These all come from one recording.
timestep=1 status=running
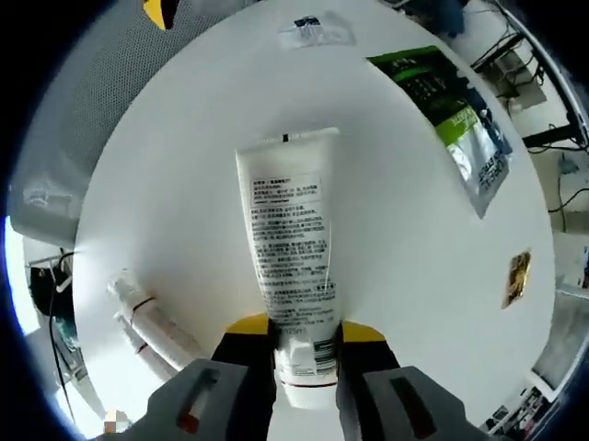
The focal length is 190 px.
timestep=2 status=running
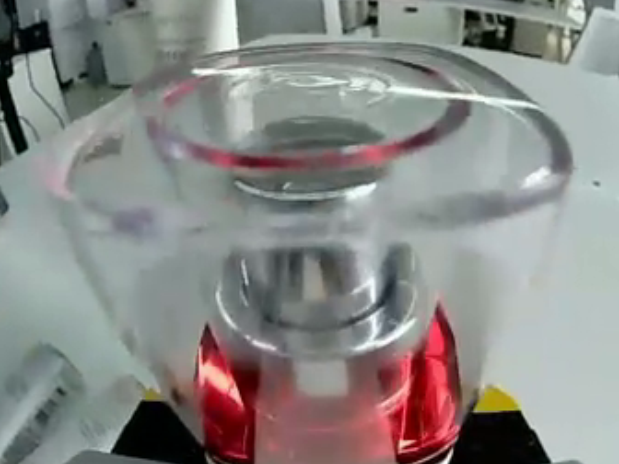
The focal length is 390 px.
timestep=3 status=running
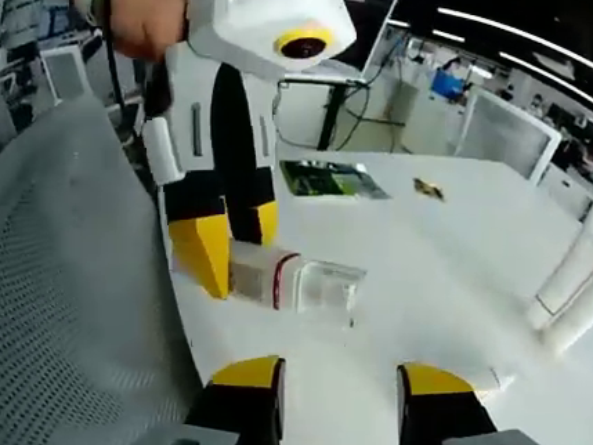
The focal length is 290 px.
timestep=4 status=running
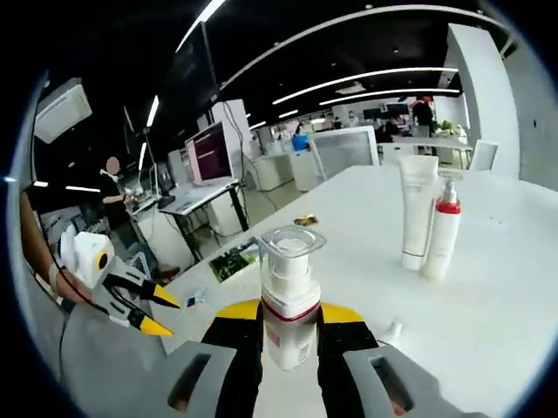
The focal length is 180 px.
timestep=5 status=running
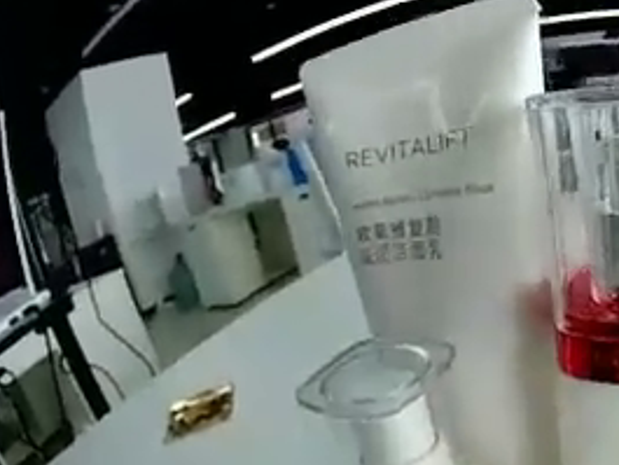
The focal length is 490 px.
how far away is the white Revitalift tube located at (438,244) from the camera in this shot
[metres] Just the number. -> 0.10
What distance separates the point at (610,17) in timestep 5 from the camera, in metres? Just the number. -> 4.11
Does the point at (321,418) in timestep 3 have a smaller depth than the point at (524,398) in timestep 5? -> no
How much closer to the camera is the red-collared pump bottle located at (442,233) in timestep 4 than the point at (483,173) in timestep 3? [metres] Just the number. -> 0.53
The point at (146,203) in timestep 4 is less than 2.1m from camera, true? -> yes
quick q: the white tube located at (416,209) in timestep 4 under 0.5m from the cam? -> yes
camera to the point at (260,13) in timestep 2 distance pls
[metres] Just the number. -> 1.00
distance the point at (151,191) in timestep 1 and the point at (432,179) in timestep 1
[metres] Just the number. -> 0.21
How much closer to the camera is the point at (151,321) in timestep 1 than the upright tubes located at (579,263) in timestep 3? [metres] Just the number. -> 0.11
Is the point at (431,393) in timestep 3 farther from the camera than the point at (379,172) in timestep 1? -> no
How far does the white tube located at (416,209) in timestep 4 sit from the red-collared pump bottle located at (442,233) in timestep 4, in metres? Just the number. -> 0.05
